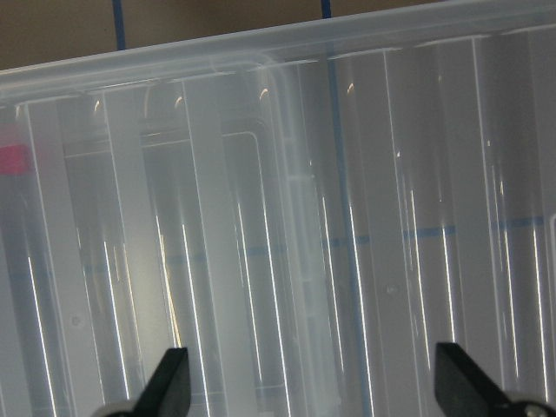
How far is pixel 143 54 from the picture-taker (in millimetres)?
294

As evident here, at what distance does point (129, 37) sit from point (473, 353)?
1.790 ft

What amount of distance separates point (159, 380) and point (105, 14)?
1.576ft

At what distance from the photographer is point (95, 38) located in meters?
0.476

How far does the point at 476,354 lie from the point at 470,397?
16.09 inches

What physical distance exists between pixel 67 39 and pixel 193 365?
402 mm

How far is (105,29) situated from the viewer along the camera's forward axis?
0.475m

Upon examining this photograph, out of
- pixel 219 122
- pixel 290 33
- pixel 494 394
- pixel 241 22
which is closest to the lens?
pixel 494 394

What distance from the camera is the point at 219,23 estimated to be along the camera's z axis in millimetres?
470

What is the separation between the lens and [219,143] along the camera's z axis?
0.328 meters

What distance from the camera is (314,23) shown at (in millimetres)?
283

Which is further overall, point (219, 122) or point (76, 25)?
point (76, 25)

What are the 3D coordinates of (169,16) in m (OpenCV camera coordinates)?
(-0.128, -0.225, 0.471)

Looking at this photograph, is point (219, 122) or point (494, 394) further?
point (219, 122)

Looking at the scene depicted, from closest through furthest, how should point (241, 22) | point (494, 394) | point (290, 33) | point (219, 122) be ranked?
point (494, 394), point (290, 33), point (219, 122), point (241, 22)

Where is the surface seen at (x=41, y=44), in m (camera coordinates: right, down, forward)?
(-0.285, -0.196, 0.479)

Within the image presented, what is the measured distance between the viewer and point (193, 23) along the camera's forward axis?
1.545ft

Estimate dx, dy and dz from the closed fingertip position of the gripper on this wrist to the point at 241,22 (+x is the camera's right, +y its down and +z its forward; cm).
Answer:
(-5.7, -27.4, 30.9)

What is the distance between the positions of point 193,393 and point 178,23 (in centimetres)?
39.6

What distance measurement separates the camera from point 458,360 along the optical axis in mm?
129

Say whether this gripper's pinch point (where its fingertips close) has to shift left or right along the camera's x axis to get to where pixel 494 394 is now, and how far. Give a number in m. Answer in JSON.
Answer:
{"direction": "right", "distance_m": 0.048}

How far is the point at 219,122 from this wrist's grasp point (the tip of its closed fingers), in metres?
0.216

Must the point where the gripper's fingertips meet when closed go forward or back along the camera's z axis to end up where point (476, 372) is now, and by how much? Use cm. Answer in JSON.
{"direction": "back", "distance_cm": 3.8}

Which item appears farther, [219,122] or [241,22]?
[241,22]

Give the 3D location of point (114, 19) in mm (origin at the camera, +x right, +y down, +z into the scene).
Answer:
(-194, -222, 473)

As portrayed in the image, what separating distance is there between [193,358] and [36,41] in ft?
1.366

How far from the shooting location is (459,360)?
12.9 cm
